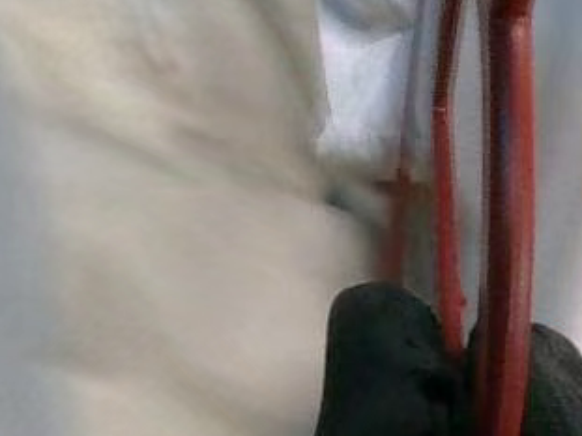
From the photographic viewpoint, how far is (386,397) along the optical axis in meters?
0.066

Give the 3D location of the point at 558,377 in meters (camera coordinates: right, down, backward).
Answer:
(0.025, 0.015, -0.068)

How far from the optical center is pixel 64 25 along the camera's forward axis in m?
0.251

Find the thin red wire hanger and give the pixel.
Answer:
[508, 178]

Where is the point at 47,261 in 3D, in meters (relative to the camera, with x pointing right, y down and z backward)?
(-0.065, 0.012, -0.217)

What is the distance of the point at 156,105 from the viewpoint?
0.248 metres

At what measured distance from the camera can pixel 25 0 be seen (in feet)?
0.821

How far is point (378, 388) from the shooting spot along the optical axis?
6.7cm

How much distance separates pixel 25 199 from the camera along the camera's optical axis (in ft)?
0.728

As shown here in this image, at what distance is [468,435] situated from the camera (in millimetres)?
64

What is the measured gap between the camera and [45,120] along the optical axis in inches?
9.24
